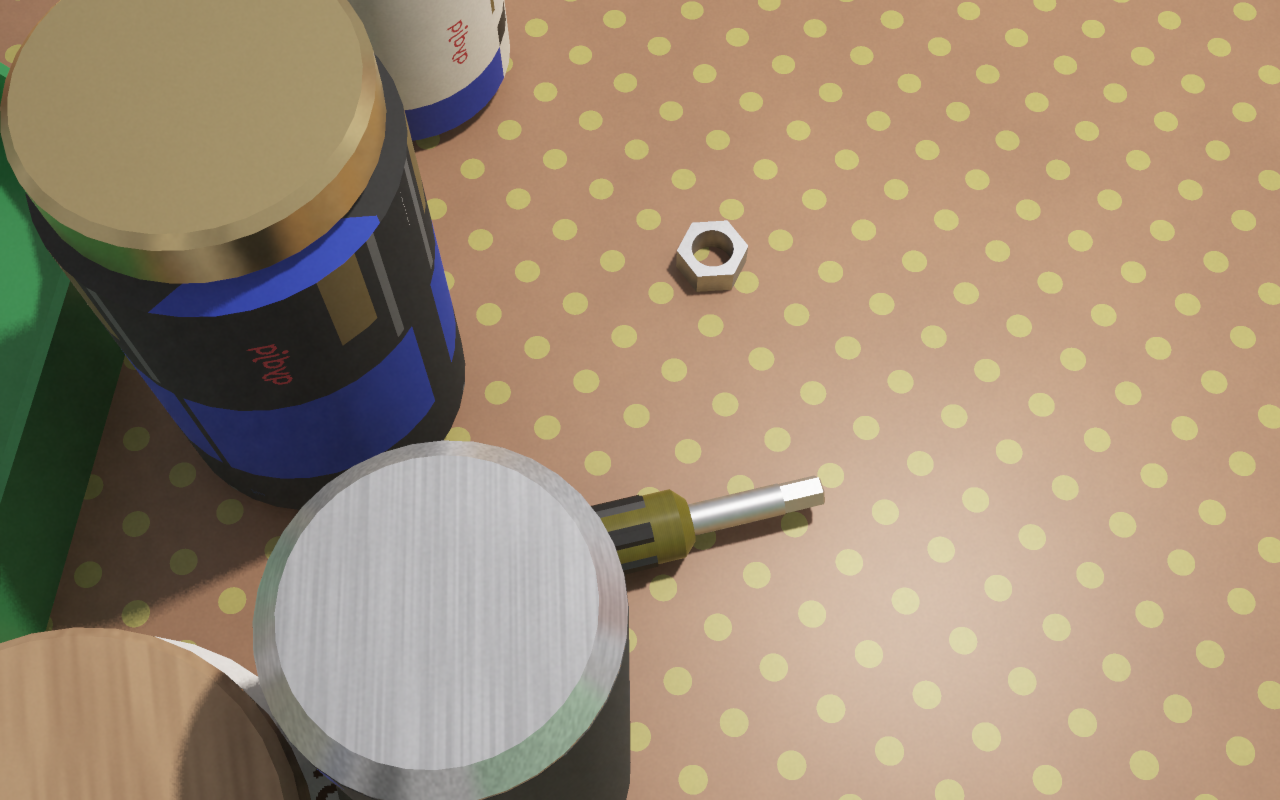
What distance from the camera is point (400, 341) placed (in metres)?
0.291

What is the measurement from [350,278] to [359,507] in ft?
0.222

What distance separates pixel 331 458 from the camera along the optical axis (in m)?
0.312

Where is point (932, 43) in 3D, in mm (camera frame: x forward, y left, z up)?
(403, -83, 101)

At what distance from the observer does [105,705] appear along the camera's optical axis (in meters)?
0.230

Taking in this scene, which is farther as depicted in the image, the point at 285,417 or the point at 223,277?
the point at 285,417

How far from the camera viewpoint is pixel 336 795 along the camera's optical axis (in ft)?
0.799

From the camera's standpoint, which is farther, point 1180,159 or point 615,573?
point 1180,159

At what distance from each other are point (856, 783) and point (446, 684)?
0.154m

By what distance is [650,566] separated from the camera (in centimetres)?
32.8

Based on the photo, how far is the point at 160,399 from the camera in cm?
30.2

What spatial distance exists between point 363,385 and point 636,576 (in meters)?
0.086

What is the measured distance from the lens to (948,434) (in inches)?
13.90

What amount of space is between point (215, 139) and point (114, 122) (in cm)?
1.8

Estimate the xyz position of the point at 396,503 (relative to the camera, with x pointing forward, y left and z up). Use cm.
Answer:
(20.3, 3.5, -1.5)

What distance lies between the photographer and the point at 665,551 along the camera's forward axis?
0.327m

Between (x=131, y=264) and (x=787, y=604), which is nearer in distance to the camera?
(x=131, y=264)
